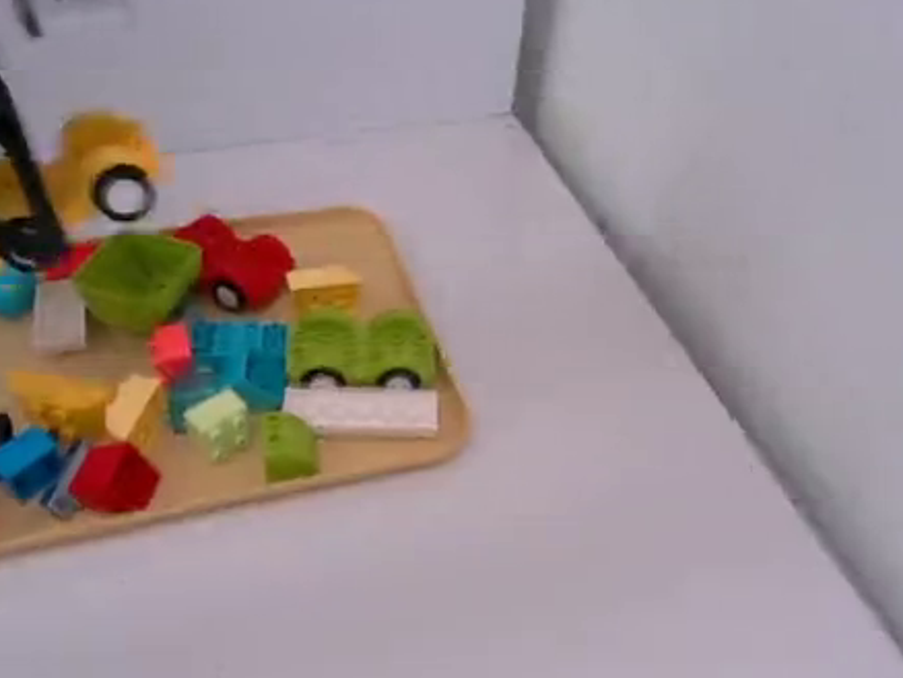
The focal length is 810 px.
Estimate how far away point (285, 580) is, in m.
0.443
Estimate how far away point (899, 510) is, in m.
0.458
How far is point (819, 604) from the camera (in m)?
0.460
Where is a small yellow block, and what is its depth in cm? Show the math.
Location: (137, 411)
Opposite edges: (113, 399), (161, 419)
Apparent size = sqrt((161 - 113)^2 + (419 - 399)^2) = 52 px
Actual size ≈ 2.9 cm
Distance from the camera = focal length * actual size / apparent size = 810 * 2.9 / 52 = 45.2 cm
